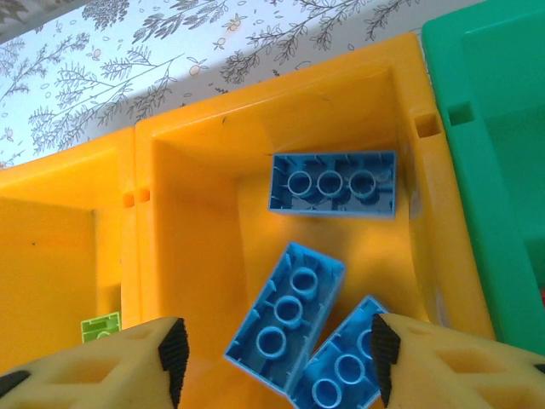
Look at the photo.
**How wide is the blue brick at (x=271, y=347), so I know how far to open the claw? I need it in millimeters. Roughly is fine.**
33

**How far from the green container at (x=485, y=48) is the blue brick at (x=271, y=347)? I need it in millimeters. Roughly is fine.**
146

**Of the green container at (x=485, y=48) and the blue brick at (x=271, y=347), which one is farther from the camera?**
blue brick

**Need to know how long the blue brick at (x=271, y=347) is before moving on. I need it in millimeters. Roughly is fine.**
63

